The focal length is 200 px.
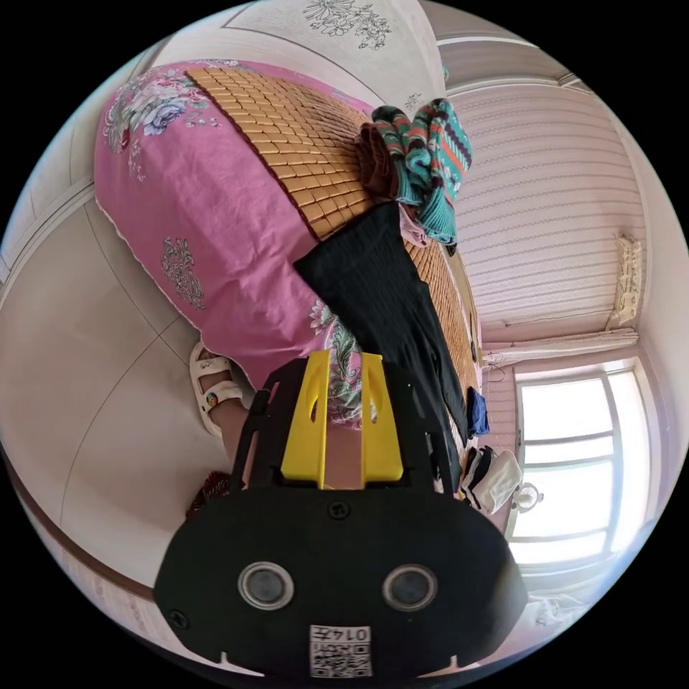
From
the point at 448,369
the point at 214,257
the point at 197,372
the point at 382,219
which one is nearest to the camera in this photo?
the point at 214,257

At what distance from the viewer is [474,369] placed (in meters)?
1.46

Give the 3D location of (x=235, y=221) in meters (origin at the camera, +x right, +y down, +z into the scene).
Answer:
(-0.137, -0.160, 0.195)

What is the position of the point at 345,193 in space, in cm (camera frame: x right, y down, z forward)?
(-0.4, -33.2, 34.9)

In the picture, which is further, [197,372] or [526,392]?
[526,392]

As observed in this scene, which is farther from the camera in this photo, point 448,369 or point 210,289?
point 448,369

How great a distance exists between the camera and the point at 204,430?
57.2 centimetres

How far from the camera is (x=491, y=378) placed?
2.45 metres

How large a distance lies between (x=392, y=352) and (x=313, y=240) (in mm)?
239

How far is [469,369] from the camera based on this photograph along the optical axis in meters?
1.23

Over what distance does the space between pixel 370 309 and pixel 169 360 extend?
0.66 meters

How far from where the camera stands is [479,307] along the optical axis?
2406mm

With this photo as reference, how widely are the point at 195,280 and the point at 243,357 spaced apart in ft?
0.56

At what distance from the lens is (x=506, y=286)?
2029mm

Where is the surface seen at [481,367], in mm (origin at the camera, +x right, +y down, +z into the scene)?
(1459, 171, 1916)

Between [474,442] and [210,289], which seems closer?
[210,289]

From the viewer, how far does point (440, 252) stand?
102.9 cm

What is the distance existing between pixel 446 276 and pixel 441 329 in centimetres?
55.4

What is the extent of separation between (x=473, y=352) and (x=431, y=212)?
55.63 inches

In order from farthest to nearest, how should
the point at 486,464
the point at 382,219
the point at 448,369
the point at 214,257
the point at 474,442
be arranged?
the point at 474,442 → the point at 486,464 → the point at 448,369 → the point at 382,219 → the point at 214,257

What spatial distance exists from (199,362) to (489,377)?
3183mm

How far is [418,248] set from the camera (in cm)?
65.6

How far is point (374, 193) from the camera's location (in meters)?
0.43
